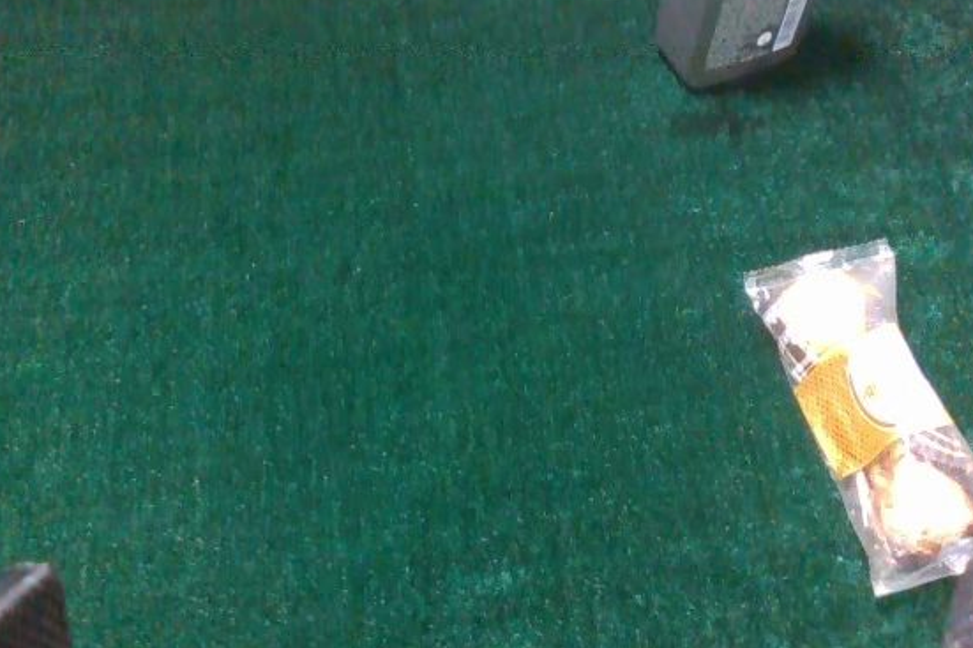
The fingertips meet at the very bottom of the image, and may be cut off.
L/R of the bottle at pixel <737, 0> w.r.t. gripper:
Right
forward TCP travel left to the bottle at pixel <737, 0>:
40.3 cm
